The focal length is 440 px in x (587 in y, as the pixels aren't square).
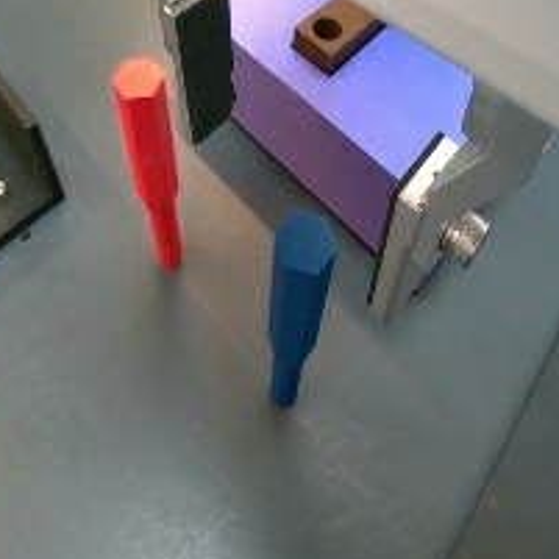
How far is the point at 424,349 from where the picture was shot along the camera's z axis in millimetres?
255

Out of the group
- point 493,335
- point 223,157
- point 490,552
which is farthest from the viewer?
point 223,157

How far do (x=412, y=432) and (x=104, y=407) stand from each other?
16.5 centimetres

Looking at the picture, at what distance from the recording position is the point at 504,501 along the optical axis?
20.3 cm

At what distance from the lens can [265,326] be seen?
25.4 centimetres

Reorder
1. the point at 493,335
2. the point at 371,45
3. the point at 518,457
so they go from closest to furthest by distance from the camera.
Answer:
1. the point at 518,457
2. the point at 493,335
3. the point at 371,45

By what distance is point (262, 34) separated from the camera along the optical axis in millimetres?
283

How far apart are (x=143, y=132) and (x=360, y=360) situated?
14.7cm

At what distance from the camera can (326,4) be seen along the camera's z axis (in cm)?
28.5

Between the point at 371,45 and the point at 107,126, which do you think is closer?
the point at 371,45

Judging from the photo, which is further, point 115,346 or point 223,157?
point 223,157

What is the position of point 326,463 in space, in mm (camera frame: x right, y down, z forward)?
(24, 71, 223)

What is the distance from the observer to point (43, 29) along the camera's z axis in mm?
359

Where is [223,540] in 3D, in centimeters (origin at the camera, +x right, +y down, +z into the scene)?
(-2.7, 9.3, 20.4)

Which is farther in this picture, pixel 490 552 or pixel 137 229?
pixel 137 229

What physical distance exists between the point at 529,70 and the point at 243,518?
190mm

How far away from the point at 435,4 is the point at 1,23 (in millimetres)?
411

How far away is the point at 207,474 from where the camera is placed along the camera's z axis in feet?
0.708

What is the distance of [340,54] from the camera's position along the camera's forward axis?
26.9 centimetres

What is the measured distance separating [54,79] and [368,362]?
287 mm

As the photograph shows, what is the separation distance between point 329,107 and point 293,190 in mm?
56

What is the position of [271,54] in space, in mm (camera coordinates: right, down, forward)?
(-5, -107, 275)

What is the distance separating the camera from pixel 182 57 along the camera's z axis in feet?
0.491
